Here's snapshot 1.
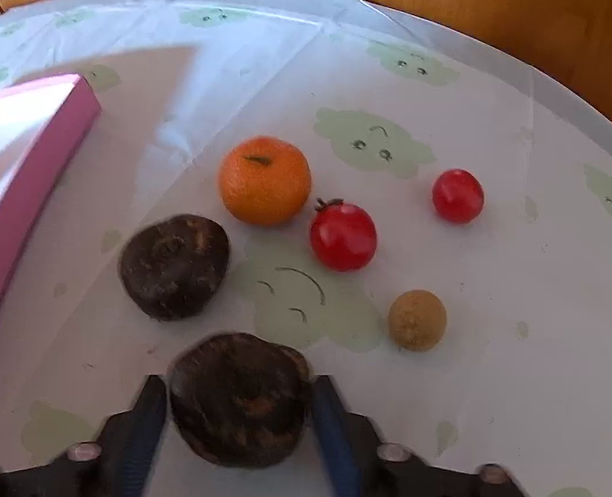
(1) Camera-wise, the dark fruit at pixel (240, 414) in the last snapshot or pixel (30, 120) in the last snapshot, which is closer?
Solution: the dark fruit at pixel (240, 414) in the last snapshot
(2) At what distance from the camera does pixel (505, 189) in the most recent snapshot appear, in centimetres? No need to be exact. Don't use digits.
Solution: eighteen centimetres
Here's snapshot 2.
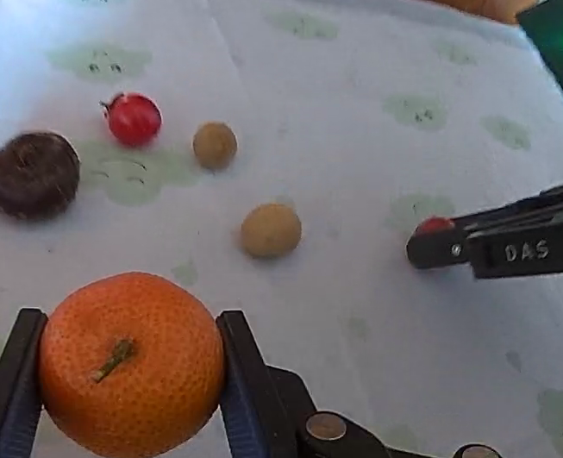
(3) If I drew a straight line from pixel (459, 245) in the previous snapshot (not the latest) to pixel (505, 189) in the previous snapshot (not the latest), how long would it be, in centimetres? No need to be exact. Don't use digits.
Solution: five centimetres
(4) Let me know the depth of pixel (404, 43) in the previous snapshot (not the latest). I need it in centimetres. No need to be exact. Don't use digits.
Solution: twenty-four centimetres
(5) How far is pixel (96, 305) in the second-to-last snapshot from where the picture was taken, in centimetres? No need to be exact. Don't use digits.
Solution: fourteen centimetres
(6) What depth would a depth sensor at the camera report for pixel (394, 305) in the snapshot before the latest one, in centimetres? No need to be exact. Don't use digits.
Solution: thirteen centimetres
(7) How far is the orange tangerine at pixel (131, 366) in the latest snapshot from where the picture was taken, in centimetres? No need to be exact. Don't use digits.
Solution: nine centimetres
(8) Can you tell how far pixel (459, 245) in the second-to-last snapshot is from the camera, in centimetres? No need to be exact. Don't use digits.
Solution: sixteen centimetres
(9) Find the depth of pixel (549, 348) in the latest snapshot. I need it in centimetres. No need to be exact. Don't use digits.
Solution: twenty-eight centimetres
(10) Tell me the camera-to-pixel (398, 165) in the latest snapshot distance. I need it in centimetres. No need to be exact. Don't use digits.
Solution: thirty-four centimetres
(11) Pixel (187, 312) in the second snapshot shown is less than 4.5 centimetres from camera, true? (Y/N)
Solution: N
